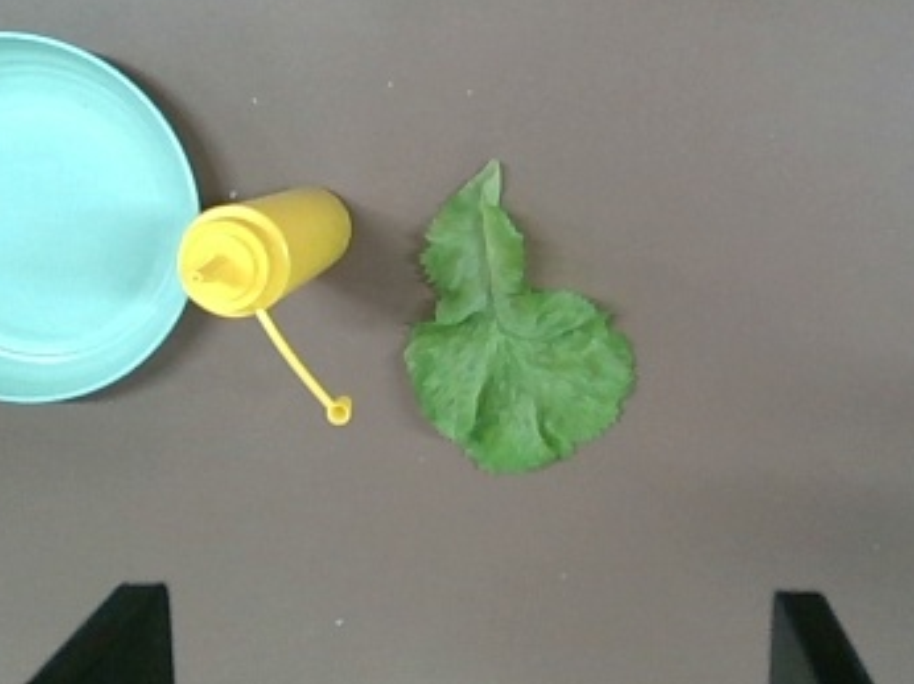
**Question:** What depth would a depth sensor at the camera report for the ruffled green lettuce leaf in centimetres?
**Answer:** 56 cm

